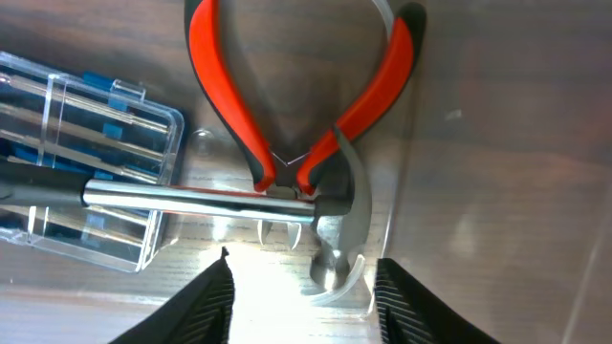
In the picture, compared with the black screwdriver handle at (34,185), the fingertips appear lower.
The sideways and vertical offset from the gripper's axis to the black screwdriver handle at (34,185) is 9.7 centimetres left and 2.0 centimetres up.
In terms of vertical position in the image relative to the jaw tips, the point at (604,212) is further up.
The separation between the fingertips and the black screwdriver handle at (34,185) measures 10.2 centimetres.
